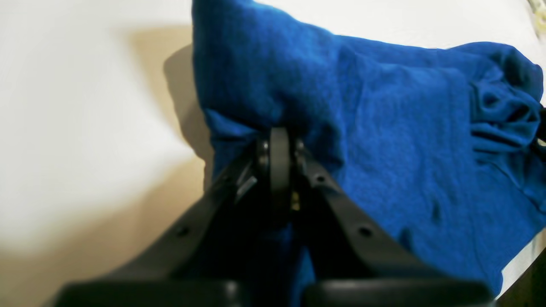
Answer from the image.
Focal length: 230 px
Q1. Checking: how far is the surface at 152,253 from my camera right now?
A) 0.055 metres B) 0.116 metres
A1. A

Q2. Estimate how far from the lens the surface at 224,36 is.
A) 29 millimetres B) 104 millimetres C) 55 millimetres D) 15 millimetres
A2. B

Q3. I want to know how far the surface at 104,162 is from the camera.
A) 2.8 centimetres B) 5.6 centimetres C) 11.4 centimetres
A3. C

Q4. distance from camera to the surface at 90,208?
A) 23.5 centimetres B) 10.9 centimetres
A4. B

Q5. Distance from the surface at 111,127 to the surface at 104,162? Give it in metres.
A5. 0.018 metres

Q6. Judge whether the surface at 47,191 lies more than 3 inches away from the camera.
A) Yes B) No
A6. A

